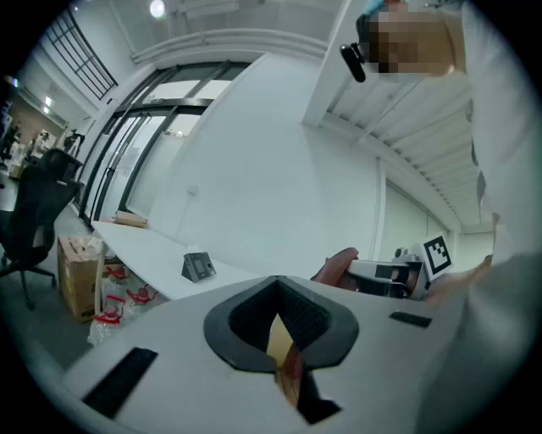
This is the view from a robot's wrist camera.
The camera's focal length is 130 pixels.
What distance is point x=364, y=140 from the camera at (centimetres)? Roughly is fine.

About 137 centimetres

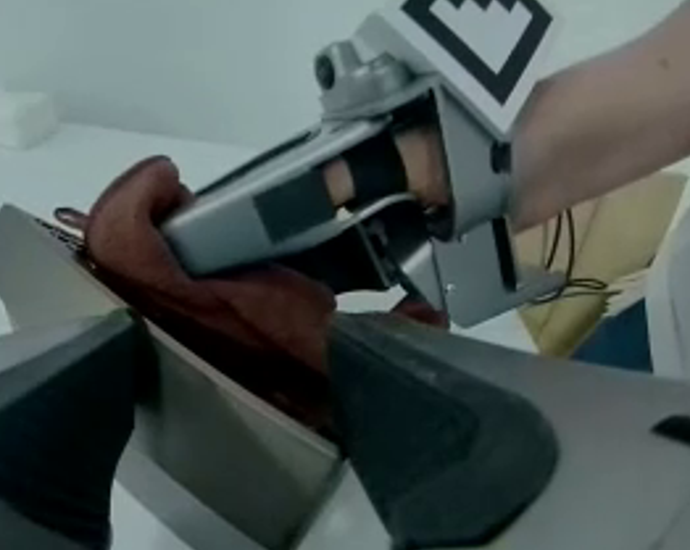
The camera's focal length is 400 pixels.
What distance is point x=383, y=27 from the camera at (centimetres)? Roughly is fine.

About 12 centimetres

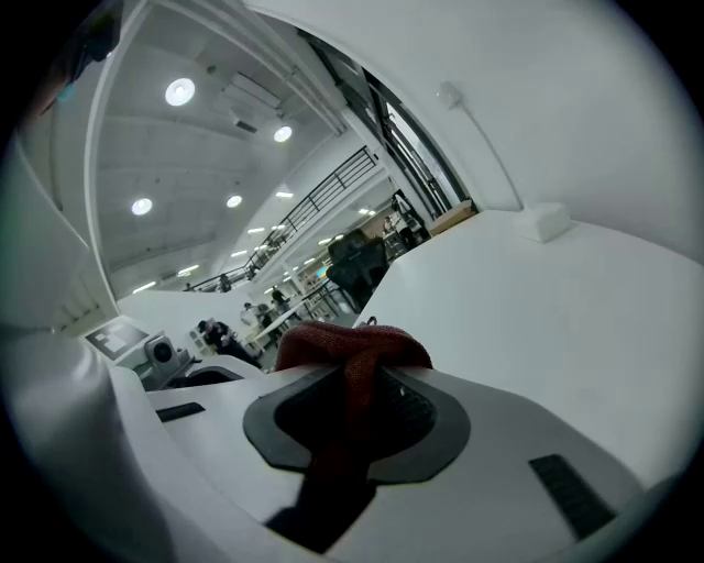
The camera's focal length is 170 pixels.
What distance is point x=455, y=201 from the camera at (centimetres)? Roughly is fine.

About 194 centimetres

